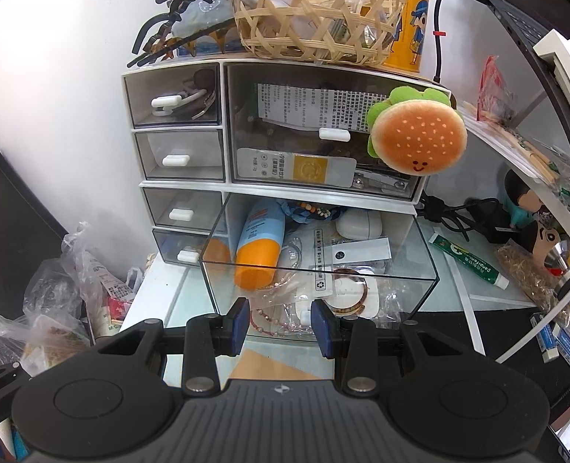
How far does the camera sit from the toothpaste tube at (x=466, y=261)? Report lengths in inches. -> ~10.4in
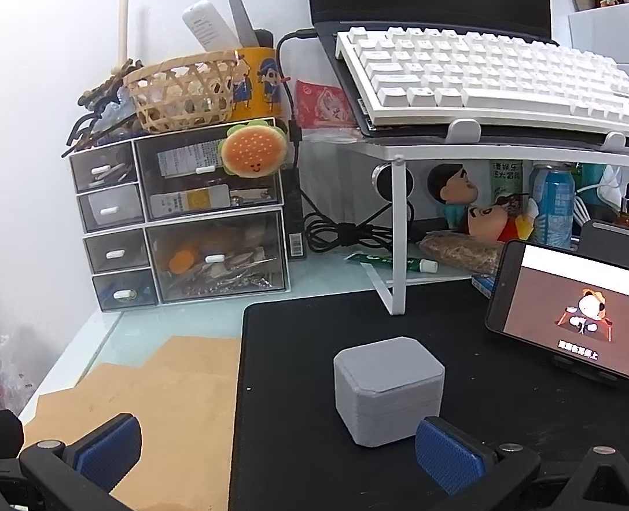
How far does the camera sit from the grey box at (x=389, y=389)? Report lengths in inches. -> ~8.2in
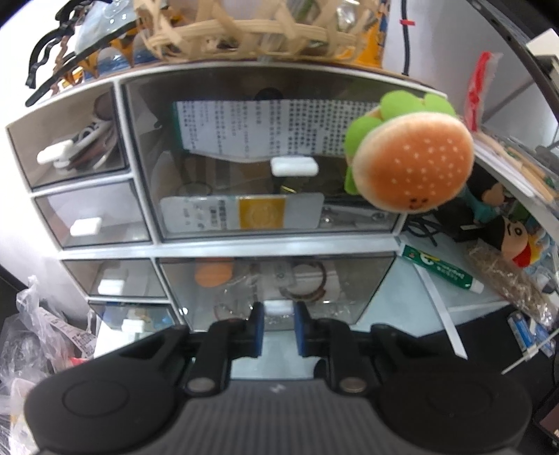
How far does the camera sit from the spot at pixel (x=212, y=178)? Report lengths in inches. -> ~4.5in
